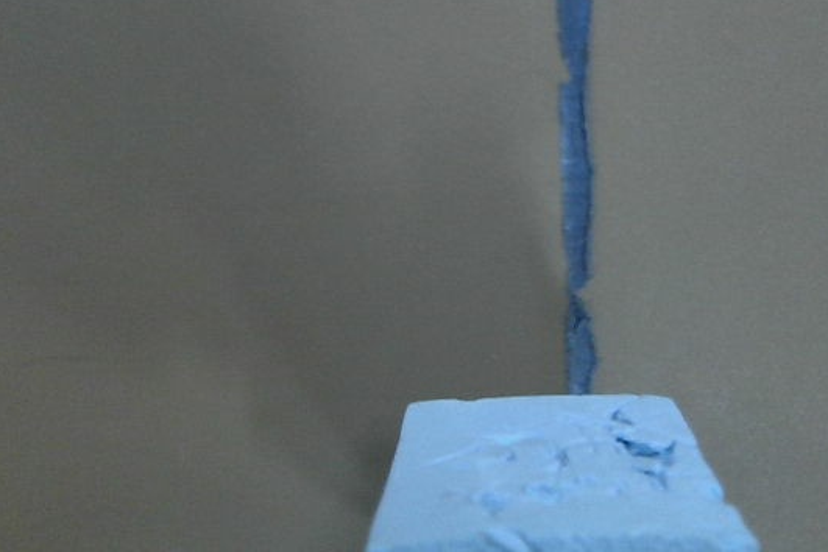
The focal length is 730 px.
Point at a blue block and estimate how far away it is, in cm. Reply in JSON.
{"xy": [527, 473], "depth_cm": 12.5}
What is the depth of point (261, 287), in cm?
19.8
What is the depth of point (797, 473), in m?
0.213
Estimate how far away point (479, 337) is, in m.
0.203
